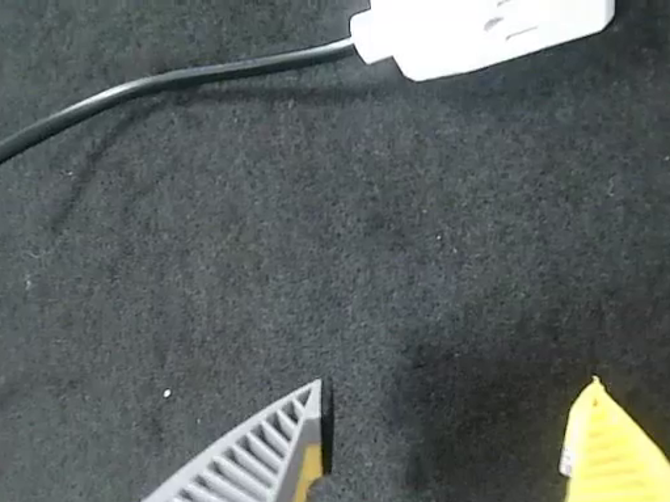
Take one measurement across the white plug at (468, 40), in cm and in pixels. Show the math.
Physical size ≈ 5.0 cm
Edges: (353, 40), (571, 40)
Apparent size = 571 − 353 = 218 px
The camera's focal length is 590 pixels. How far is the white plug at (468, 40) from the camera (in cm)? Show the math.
Distance from the camera = focal length × physical size / apparent size = 590 × 5.0 / 218 = 13.5 cm
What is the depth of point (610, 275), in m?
0.13
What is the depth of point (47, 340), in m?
0.18
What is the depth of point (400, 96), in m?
0.15
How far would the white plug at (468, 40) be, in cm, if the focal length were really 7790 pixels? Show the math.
Distance from the camera = focal length × physical size / apparent size = 7790 × 5.0 / 218 = 178.7 cm
